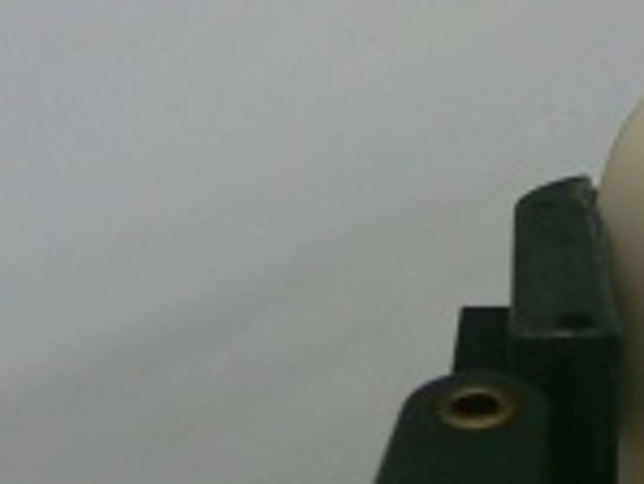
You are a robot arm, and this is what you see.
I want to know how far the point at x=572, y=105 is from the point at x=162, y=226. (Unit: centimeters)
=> 16.4 centimeters.
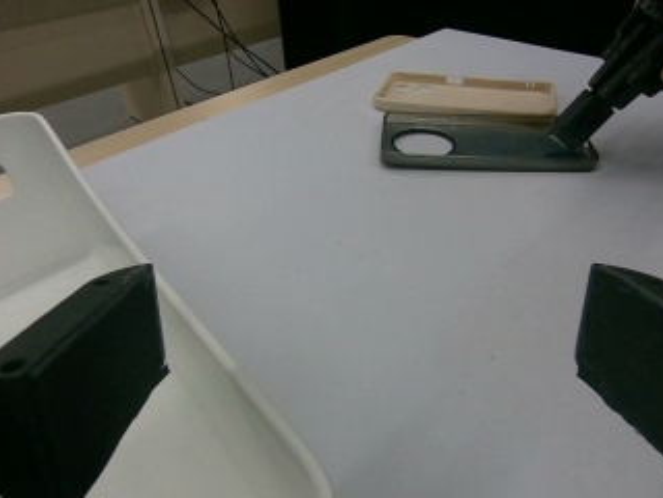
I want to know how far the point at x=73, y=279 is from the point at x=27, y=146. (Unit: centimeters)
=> 8.0 centimeters.
